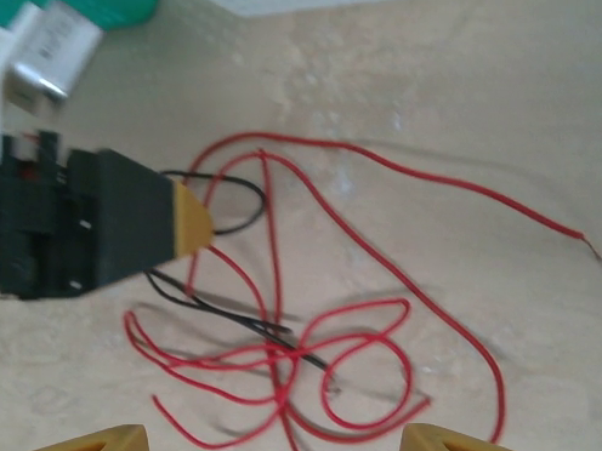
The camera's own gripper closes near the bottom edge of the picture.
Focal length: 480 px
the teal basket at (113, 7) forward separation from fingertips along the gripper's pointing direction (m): 0.31
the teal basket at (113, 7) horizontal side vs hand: left
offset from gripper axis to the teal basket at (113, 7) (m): left: 0.11; up: 0.09
